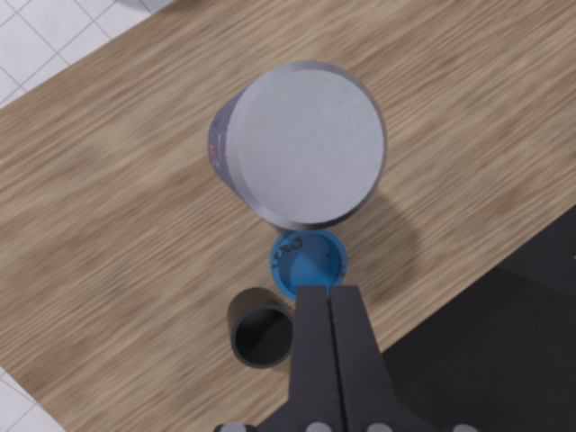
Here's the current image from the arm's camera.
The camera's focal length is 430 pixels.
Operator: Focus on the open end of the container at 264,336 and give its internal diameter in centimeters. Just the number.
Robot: 3.7
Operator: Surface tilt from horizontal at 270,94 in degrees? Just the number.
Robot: 0
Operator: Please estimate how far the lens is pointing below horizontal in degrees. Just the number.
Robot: 73
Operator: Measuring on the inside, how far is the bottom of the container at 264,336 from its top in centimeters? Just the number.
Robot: 3.3
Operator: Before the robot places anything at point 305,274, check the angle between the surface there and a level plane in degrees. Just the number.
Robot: 0
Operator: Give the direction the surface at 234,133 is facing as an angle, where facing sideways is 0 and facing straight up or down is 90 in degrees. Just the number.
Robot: 46
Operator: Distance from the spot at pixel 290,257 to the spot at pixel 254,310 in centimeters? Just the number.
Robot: 5.0
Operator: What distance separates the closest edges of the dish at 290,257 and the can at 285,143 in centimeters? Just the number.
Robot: 2.5
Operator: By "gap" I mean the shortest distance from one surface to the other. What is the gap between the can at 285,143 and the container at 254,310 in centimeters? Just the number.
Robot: 6.2
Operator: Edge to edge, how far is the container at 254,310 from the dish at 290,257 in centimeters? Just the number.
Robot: 0.5
